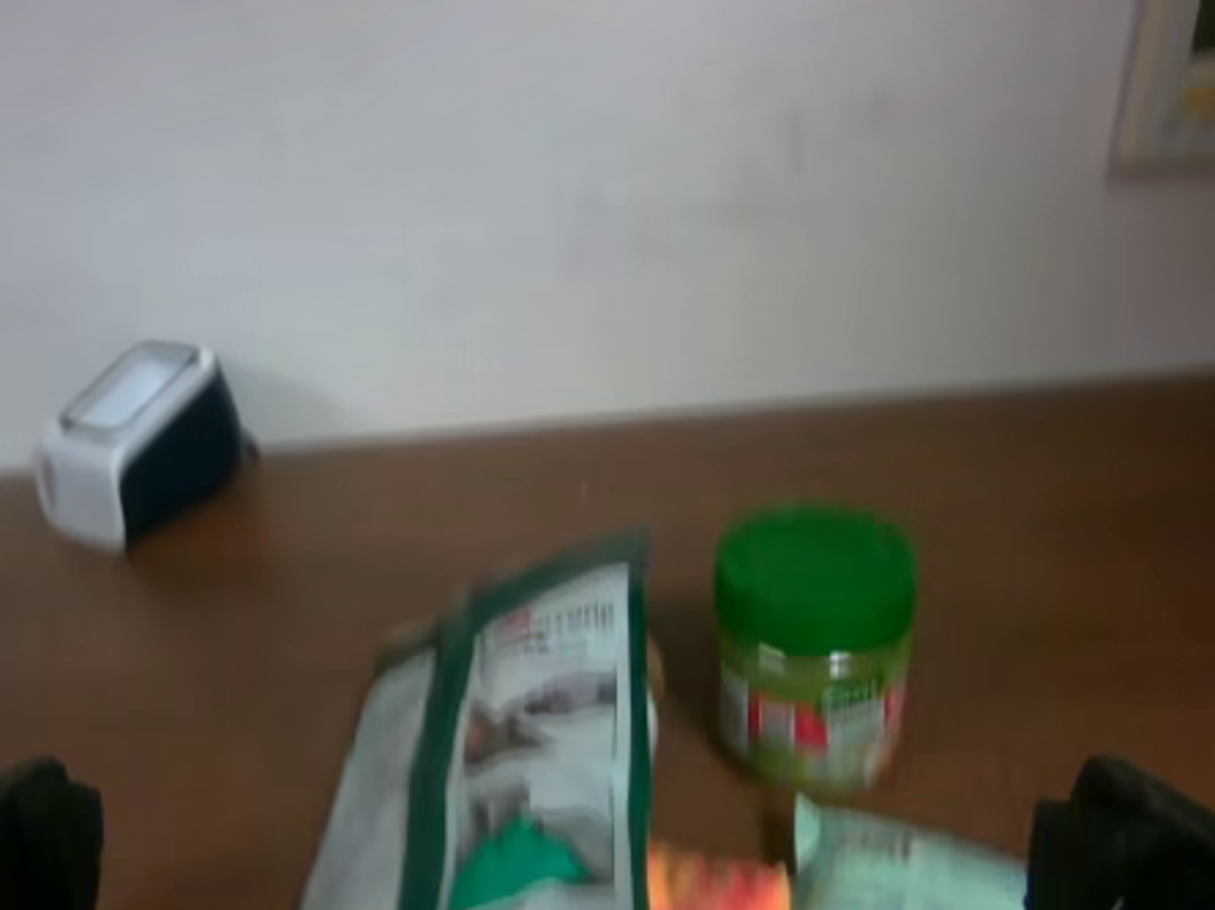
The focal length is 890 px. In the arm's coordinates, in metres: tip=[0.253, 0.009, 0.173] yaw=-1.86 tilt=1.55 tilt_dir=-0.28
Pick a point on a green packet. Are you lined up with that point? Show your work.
Green packet: at (910, 897)
Where the gripper would land if it went straight down: below the picture
Offset right in the picture: about 0.087 m
Offset up in the picture: about 0.095 m
Picture right, in the arm's axes = (cos(yaw), sin(yaw)) = (cos(-1.86), sin(-1.86)) = (-0.285, -0.958)
Picture up, in the arm's axes = (-sin(yaw), cos(yaw)) = (0.958, -0.285)
Move = offset right * picture right + offset up * picture up = 0.087 * (-0.285, -0.958) + 0.095 * (0.958, -0.285) = (0.066, -0.110) m
Goal = tip + move = (0.253, 0.009) + (0.066, -0.110) = (0.319, -0.101) m
Length of the move = sqrt(0.066^2 + (-0.110)^2) = 0.128 m
Lined up (within 0.02 m)? 0.128 >= 0.02, so no
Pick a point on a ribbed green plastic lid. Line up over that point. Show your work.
Ribbed green plastic lid: at (817, 572)
Where the gripper would land if it went straight down: below the picture
Offset right in the picture: about 0.085 m
Offset up in the picture: about 0.180 m
Picture right, in the arm's axes = (cos(yaw), sin(yaw)) = (cos(-1.86), sin(-1.86)) = (-0.285, -0.958)
Picture up, in the arm's axes = (-sin(yaw), cos(yaw)) = (0.958, -0.285)
Move = offset right * picture right + offset up * picture up = 0.085 * (-0.285, -0.958) + 0.180 * (0.958, -0.285) = (0.148, -0.133) m
Goal = tip + move = (0.253, 0.009) + (0.148, -0.133) = (0.401, -0.124) m
Length of the move = sqrt(0.148^2 + (-0.133)^2) = 0.199 m
Lined up before moving (within 0.02 m)? 0.199 >= 0.02, so no
